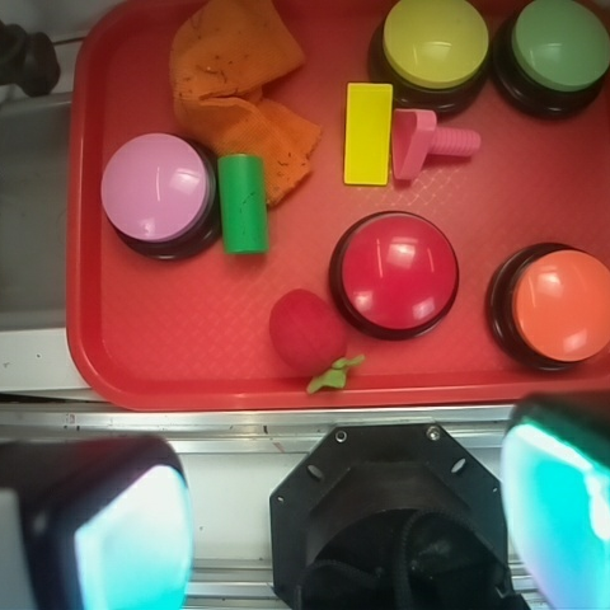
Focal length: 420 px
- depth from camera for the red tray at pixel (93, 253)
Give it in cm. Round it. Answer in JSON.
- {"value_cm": 28}
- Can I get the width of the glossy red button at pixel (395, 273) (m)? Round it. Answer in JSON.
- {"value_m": 0.08}
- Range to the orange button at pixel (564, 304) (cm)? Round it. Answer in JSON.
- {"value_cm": 26}
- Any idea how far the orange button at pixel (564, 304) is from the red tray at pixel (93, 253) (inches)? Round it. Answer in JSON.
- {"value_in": 12}
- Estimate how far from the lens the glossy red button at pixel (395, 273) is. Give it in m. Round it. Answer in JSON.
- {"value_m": 0.26}
